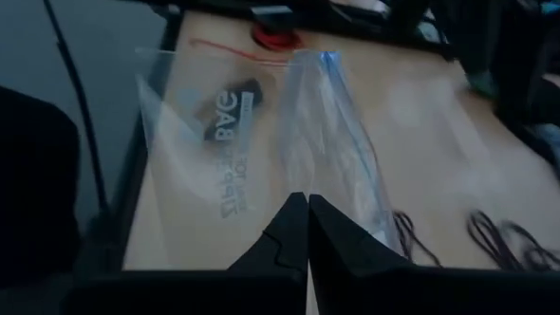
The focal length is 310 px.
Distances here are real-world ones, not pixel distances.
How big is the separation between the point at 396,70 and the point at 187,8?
33.5 cm

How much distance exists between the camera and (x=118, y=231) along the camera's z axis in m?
0.247

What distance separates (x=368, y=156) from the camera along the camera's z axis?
0.360 m

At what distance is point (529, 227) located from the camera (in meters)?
0.348

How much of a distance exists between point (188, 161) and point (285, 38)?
0.250 metres

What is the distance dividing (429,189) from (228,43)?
1.058 ft

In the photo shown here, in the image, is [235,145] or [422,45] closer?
[235,145]

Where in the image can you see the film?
[337, 134]

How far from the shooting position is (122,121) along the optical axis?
0.314 m

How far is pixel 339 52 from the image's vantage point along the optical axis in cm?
48.0

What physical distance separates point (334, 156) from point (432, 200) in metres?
0.117

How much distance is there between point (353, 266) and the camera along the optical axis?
0.060 meters

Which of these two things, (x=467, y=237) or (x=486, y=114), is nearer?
(x=467, y=237)

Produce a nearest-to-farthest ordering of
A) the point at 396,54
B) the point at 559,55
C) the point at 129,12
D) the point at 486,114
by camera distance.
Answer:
the point at 559,55
the point at 129,12
the point at 486,114
the point at 396,54

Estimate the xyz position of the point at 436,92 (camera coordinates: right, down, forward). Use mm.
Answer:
(238, -99, 473)

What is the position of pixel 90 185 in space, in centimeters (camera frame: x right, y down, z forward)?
(-16.6, 2.4, 26.5)

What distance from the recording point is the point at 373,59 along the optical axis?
0.491 metres

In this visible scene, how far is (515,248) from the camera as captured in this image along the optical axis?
1.068ft
